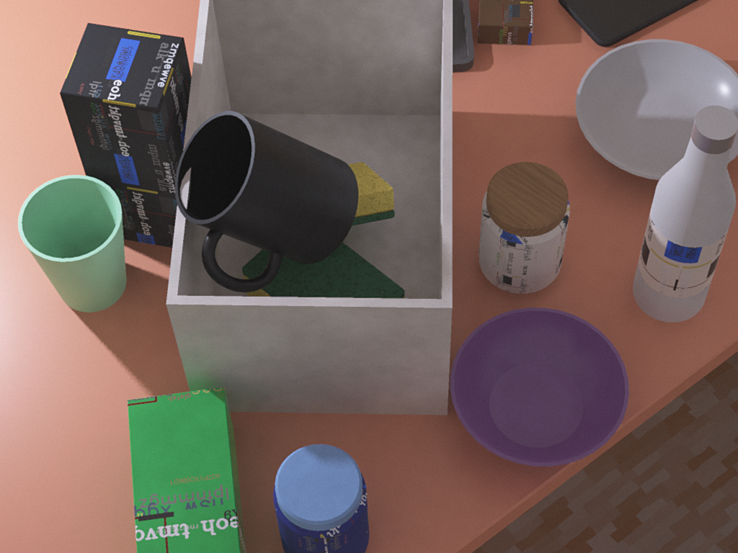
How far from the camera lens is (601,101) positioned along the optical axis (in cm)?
135.8

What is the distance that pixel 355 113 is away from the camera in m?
1.366

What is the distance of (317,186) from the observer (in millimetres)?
1117

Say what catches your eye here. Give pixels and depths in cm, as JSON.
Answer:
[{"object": "box", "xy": [131, 122], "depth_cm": 115.4}, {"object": "bowl", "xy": [651, 102], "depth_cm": 136.6}]

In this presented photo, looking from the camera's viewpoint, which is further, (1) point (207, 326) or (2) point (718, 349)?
(2) point (718, 349)

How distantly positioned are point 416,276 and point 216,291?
0.545ft

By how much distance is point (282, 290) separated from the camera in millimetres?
1230

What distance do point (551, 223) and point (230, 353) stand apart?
0.877ft

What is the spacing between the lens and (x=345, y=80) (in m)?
1.326

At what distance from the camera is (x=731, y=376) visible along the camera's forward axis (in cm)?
203.9

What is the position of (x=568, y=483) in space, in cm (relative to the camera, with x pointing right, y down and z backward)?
(25.5, 26.5, -196.6)

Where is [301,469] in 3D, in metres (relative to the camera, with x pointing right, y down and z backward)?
(-0.047, 0.136, -1.082)

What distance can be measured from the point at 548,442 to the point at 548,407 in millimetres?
30

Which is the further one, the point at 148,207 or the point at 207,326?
the point at 148,207

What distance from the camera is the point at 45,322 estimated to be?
1269 mm

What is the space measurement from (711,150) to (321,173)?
0.279m

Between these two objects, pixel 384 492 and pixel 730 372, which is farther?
pixel 730 372

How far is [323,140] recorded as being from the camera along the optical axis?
1.354 meters
